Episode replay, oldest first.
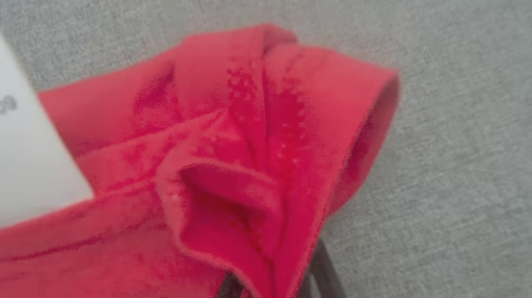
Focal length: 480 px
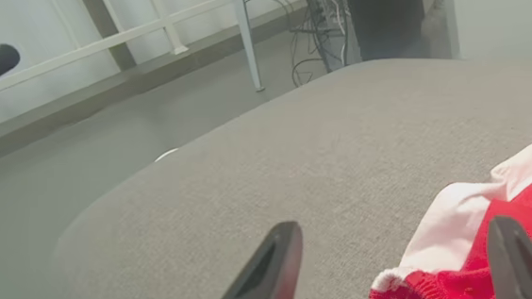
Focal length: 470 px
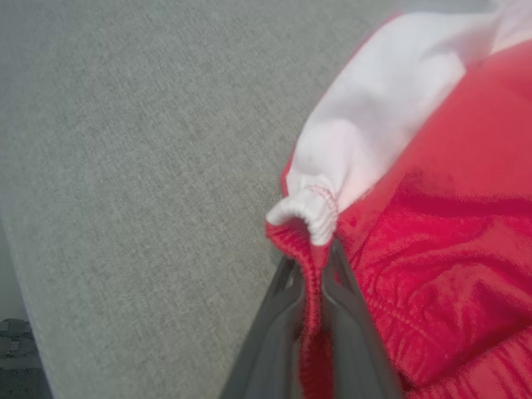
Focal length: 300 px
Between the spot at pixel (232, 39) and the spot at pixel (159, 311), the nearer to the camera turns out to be the spot at pixel (159, 311).
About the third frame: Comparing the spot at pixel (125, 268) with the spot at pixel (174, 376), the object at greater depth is the spot at pixel (125, 268).
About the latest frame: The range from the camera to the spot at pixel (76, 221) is 0.15 meters.
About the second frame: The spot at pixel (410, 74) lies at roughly 0.56 meters from the camera.
